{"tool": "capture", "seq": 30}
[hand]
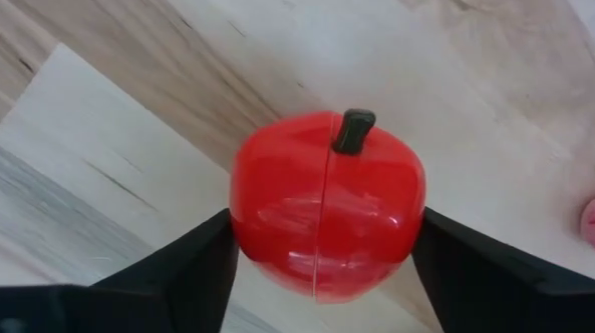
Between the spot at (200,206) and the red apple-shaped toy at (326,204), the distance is 6.4 centimetres.
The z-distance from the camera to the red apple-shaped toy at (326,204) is 8.0 centimetres.
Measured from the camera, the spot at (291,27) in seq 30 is 11.0 centimetres away.
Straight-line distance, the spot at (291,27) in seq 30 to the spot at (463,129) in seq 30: 7.6 centimetres.
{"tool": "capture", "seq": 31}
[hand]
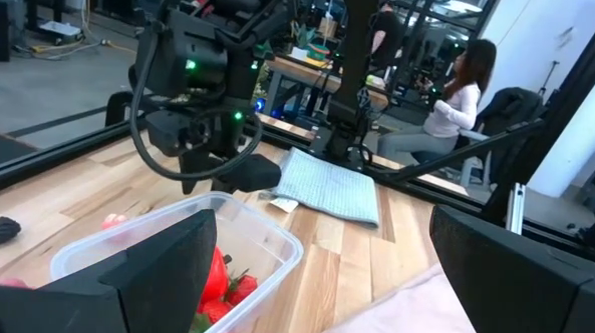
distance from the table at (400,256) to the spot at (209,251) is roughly 45.2 centimetres
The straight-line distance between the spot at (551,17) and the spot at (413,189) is 462.8 centimetres.
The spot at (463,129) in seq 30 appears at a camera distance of 12.7 centimetres.
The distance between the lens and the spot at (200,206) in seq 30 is 12.4 centimetres.
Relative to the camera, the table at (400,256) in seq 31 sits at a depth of 49.7 centimetres.
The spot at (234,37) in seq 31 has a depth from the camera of 30.7 centimetres.
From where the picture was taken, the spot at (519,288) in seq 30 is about 6.0 centimetres away.
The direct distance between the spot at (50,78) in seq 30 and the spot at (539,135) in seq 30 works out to 18.3 centimetres.
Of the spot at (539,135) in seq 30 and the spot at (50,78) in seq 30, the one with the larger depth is the spot at (539,135) in seq 30.
